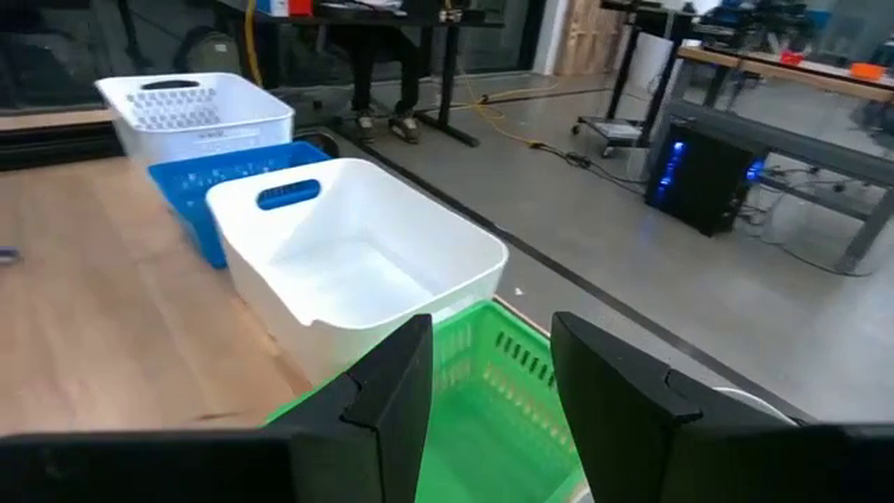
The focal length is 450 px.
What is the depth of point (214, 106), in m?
0.59
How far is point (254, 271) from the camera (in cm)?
29.6
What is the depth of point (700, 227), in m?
2.52
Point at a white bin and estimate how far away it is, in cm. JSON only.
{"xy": [355, 259], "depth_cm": 41.1}
